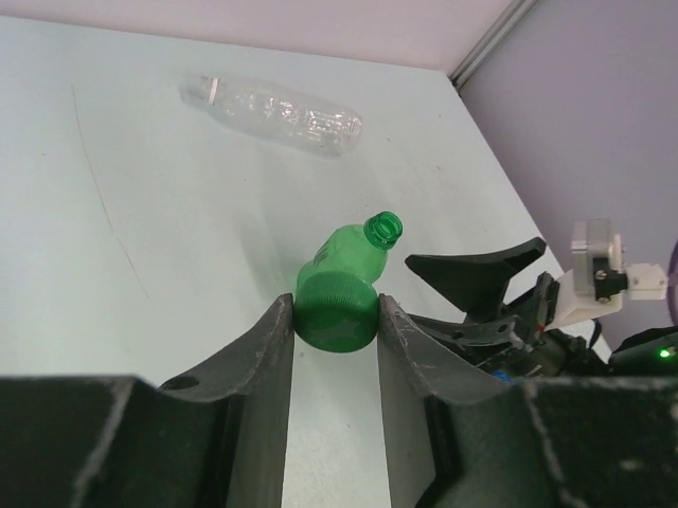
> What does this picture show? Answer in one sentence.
A dark two-fingered gripper is at a green bottle above a white surface, with a clear plastic bottle lying farther back and another black robotic gripper at the right.
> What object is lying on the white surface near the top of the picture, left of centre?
A clear plastic bottle
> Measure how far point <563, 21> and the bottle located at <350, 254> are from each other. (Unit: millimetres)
About 674 millimeters
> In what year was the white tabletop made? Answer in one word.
Unknown
